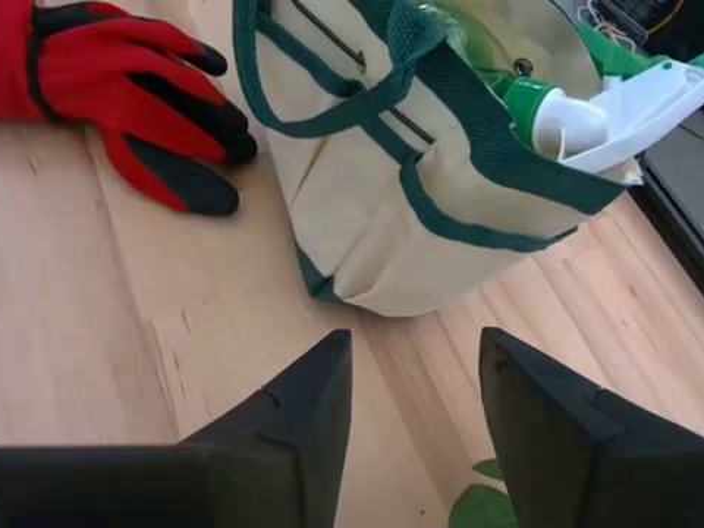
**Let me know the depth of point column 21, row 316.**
24.3 centimetres

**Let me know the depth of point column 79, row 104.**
26.4 centimetres

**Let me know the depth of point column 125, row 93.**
26.2 centimetres

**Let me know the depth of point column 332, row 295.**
26.9 centimetres

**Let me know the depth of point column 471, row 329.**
30.0 centimetres

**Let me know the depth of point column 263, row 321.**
27.0 centimetres

